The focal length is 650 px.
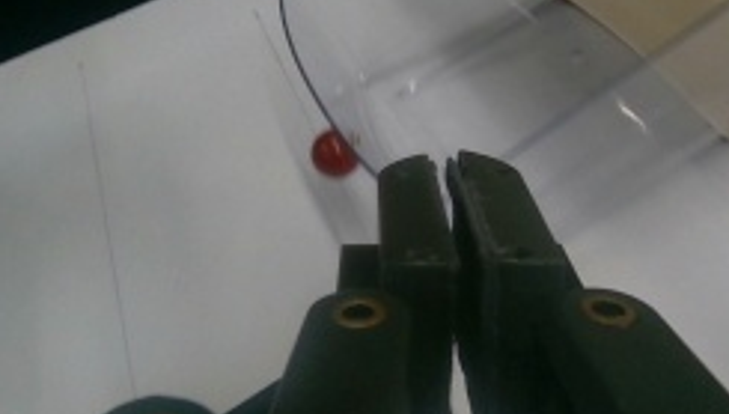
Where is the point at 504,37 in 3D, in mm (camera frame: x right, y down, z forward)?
(60, -72, 270)

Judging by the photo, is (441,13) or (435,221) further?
(441,13)

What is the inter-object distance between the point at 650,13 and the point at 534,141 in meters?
0.122

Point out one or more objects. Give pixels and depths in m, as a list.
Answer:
- red knob (334, 156): 0.216 m

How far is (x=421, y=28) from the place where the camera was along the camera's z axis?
288mm

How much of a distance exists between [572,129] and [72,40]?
0.296 m

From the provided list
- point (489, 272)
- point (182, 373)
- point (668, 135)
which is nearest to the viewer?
point (489, 272)

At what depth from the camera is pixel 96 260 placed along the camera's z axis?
25.8 centimetres

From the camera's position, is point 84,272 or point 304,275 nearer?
point 304,275

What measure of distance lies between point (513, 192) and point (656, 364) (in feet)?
0.122

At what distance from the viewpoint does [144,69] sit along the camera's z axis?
323 mm

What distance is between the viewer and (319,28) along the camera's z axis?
29.5 centimetres

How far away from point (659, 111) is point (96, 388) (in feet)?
0.654

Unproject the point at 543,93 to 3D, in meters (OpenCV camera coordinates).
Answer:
(0.069, -0.044, 0.247)

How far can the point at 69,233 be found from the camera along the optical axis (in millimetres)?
270

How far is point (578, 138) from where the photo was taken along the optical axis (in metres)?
0.165

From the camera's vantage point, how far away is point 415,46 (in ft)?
0.926

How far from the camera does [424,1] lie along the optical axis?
294 mm
